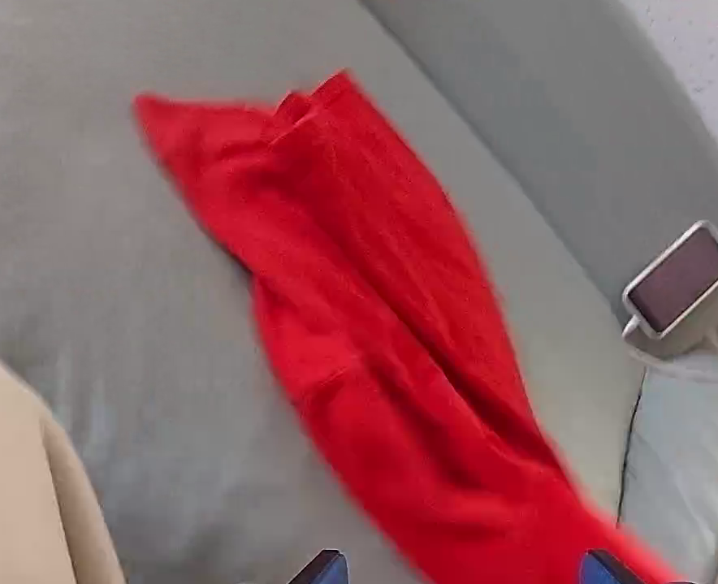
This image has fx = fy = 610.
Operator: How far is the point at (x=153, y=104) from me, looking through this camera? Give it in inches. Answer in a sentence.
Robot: The z-distance from the camera to the point at (x=153, y=104) is 13.1 in.
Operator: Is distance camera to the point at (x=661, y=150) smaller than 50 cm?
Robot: No.
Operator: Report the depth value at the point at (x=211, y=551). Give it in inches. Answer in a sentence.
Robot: Relative to the camera, the point at (x=211, y=551) sits at a depth of 8.9 in.
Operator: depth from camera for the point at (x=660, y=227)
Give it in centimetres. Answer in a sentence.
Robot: The point at (x=660, y=227) appears at a camera distance of 71.2 cm.
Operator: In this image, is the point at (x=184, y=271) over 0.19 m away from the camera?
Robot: Yes.
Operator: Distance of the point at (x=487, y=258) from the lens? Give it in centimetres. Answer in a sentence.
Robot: From the viewpoint of this photo, the point at (x=487, y=258) is 56.4 cm away.
